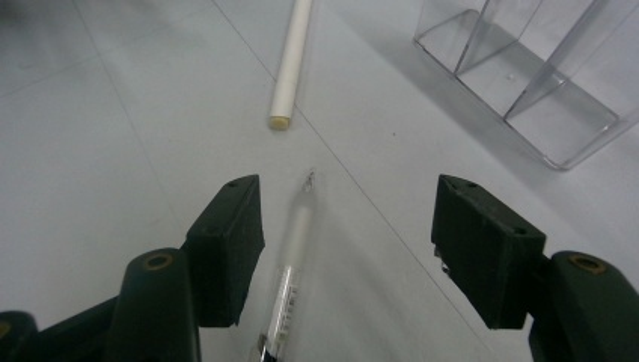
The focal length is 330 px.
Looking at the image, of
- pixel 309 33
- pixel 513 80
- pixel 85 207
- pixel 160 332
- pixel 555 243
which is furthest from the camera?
pixel 309 33

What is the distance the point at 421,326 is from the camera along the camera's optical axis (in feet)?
0.484

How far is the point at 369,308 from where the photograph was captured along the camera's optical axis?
5.98 inches

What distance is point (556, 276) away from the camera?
63 millimetres

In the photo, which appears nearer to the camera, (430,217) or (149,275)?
(149,275)

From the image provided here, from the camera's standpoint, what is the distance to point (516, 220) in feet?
0.240

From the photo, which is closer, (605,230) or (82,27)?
(605,230)

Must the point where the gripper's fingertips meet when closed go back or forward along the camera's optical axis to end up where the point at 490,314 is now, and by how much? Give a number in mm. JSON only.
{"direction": "back", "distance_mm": 38}

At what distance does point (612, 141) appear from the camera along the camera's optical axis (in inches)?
7.29

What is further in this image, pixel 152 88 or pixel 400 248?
pixel 152 88

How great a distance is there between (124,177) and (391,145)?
0.508 ft

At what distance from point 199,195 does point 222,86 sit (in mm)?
77

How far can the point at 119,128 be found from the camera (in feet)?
0.666

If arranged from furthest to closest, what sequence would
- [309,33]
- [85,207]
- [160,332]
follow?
[309,33], [85,207], [160,332]

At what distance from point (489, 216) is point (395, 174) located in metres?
0.107

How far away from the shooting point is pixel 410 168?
0.598ft

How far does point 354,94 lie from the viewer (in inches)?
8.15

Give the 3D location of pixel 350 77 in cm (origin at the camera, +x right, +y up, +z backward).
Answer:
(2.0, 6.7, -21.3)

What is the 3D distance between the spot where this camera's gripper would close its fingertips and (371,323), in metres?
0.071

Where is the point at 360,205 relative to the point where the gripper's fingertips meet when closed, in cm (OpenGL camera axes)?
(1.3, -0.7, -6.2)

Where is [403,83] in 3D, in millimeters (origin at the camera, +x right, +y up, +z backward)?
(54, 62, -209)

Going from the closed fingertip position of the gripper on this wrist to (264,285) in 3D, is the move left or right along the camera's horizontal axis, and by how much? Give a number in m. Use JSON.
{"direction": "left", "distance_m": 0.035}

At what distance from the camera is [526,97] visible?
0.606ft

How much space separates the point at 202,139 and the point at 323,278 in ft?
0.357

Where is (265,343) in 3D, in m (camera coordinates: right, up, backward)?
(-0.024, -0.073, -0.146)
